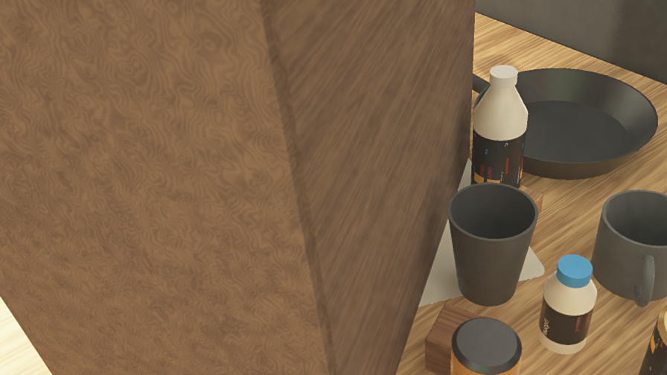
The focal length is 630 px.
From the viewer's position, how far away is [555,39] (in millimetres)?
1115

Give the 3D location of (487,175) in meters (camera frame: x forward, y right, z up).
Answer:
(0.759, 0.186, 0.014)

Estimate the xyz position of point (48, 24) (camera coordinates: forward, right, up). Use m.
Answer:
(0.310, -0.141, 0.081)

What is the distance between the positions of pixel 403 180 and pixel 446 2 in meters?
0.18

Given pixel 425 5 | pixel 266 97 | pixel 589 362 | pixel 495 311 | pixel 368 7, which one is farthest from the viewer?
pixel 495 311

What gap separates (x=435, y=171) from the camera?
66.1 cm

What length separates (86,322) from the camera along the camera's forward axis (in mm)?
507

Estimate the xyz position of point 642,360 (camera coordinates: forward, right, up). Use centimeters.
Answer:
(60.3, 29.7, -16.7)

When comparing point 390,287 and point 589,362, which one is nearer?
point 390,287

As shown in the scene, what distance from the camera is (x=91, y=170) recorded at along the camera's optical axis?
37.4cm

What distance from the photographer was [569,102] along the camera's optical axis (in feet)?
3.12

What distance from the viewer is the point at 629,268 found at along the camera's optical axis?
63.6cm

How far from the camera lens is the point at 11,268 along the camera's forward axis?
49.4cm

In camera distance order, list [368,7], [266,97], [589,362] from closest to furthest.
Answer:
[266,97]
[368,7]
[589,362]

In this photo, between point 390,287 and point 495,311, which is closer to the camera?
point 390,287

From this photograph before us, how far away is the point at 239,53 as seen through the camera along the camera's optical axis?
0.28 metres

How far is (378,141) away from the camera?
442 mm

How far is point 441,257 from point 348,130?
395 millimetres

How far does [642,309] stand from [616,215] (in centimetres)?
10.5

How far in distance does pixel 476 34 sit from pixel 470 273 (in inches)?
25.53

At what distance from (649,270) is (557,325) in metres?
0.10

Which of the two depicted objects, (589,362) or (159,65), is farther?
(589,362)

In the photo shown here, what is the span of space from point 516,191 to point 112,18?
46.6 cm
